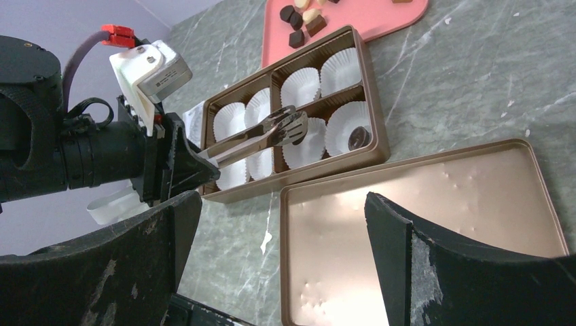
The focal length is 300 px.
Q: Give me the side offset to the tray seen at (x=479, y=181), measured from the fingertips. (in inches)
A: 8in to the right.
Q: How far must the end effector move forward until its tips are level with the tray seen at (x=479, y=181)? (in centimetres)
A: 11cm.
